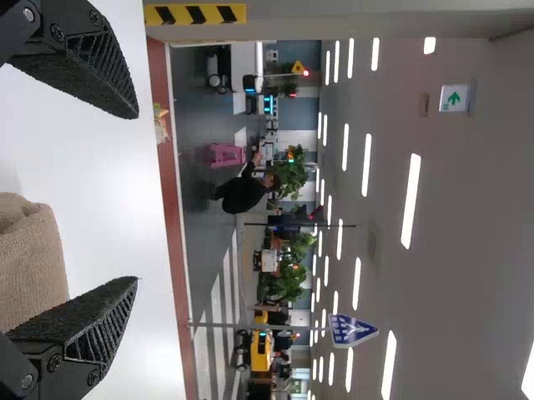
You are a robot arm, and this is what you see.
The actual distance between the white sign near [455, 99] and the blue sign near [349, 331] is close to 2.5 meters.
